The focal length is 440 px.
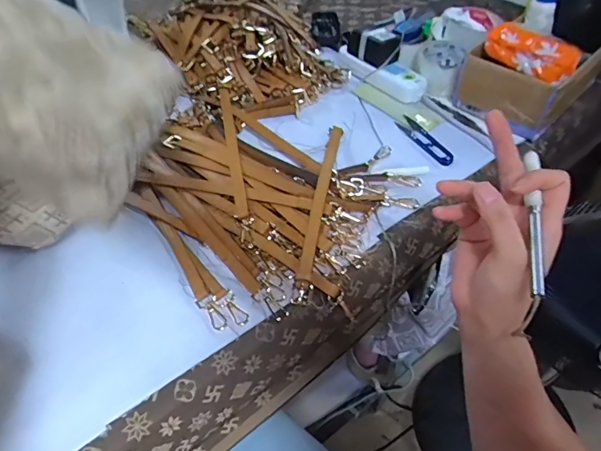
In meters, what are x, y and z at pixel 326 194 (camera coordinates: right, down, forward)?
(0.032, -0.037, 0.531)

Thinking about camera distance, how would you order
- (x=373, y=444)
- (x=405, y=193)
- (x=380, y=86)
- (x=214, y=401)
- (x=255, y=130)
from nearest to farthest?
1. (x=214, y=401)
2. (x=405, y=193)
3. (x=255, y=130)
4. (x=380, y=86)
5. (x=373, y=444)

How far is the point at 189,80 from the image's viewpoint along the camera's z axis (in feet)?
2.398

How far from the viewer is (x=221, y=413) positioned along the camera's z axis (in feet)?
1.502

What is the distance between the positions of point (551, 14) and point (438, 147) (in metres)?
0.276

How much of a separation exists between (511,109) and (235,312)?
46.1 centimetres

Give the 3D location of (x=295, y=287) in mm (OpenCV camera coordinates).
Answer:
(-6, 67, 477)

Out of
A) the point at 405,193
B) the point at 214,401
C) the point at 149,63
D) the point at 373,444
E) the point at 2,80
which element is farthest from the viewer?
the point at 373,444

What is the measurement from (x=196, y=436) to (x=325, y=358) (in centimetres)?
17.4

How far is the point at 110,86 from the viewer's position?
0.814ft

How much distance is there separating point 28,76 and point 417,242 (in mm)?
429

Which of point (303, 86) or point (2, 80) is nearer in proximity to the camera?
point (2, 80)

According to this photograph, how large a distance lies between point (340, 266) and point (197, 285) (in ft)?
0.523

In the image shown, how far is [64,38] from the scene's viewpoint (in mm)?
244

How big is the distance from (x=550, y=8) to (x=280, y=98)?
417 mm

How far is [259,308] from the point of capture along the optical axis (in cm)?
46.8

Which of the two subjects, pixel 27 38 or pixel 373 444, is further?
pixel 373 444

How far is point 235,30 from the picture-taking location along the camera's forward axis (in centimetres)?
73.7

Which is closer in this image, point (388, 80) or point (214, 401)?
point (214, 401)

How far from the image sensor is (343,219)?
52.8 centimetres

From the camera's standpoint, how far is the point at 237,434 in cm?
50.0

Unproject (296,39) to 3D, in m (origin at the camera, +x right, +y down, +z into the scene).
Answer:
(-0.007, -0.342, 0.816)

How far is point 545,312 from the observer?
1.590 ft
